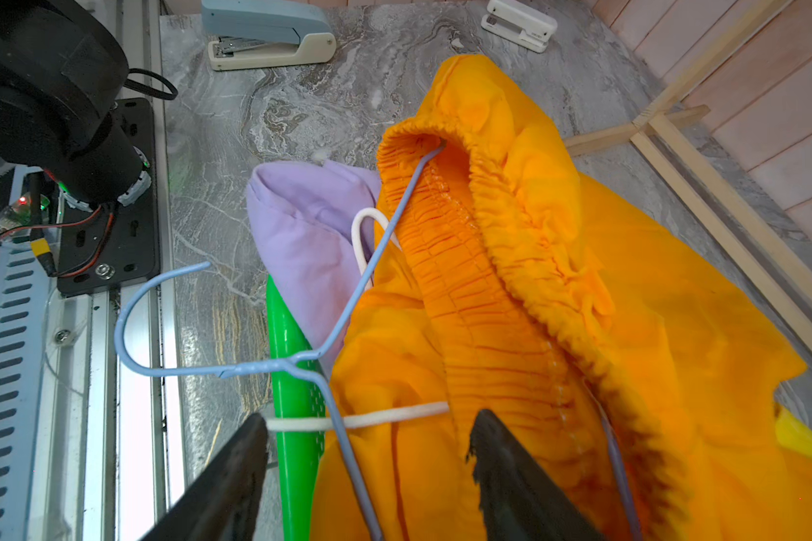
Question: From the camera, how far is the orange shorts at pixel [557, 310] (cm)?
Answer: 14.1 centimetres or so.

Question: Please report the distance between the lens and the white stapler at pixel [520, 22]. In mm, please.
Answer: Approximately 487 millimetres.

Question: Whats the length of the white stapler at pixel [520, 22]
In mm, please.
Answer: 104 millimetres, roughly.

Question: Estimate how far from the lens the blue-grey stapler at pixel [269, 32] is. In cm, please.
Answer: That's 37.7 centimetres.

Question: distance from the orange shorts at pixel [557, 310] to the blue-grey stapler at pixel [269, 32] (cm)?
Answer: Straight line: 40.0 centimetres.

